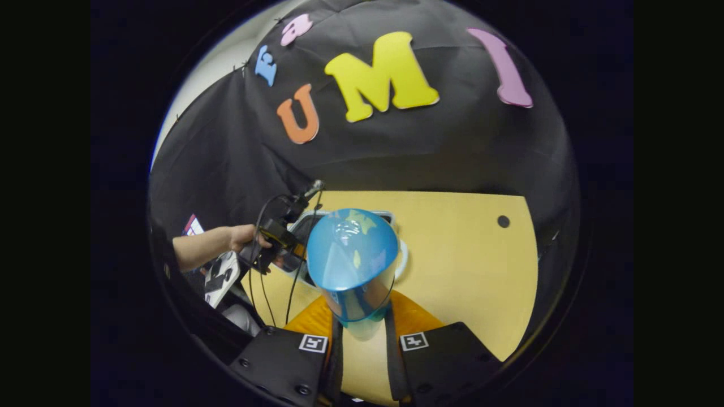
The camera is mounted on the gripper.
Operator: From the surface at (459, 205), how far is the surface at (443, 293)?
(A) 0.377 m (B) 0.194 m (C) 0.733 m (D) 0.099 m
Robot: A
Operator: In the actual world, the surface at (458, 199) is how far from the surface at (347, 311)?
(A) 0.692 m (B) 0.464 m
Robot: A
Operator: Let me know the depth of the surface at (458, 199).
(A) 0.633 m (B) 0.303 m
Robot: A
